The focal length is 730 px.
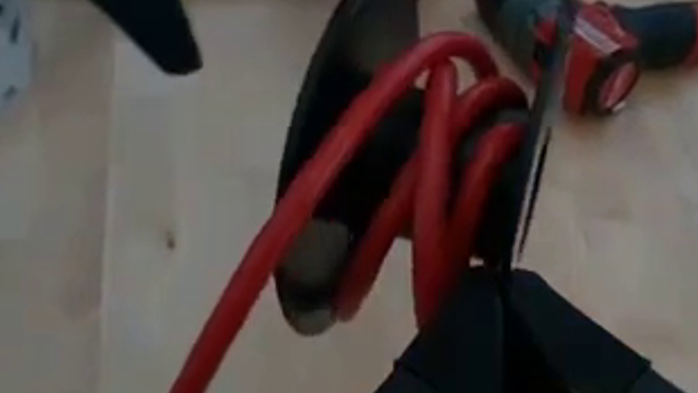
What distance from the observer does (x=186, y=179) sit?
0.483 metres

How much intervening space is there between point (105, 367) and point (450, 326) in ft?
1.197

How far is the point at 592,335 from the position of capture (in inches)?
3.12

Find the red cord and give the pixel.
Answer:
(434, 195)

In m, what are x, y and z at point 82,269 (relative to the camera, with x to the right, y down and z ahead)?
(-0.152, 0.042, 0.442)

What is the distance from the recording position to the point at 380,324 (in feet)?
1.437

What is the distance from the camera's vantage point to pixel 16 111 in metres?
0.502

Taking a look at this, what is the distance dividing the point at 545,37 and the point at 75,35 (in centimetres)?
33.8

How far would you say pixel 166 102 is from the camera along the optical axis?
516 millimetres

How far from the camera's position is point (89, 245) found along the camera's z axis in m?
0.452

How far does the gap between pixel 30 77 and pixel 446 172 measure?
47.2 cm

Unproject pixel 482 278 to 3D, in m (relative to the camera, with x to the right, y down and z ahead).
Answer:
(0.018, 0.011, 0.099)

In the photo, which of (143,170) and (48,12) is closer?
(143,170)

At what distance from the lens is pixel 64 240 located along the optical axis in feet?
1.483

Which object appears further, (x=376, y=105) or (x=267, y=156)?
(x=267, y=156)

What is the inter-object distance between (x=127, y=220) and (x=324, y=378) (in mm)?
155

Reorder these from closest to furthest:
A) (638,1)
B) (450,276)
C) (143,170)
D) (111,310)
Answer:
(450,276) < (111,310) < (143,170) < (638,1)

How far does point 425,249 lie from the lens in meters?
0.109
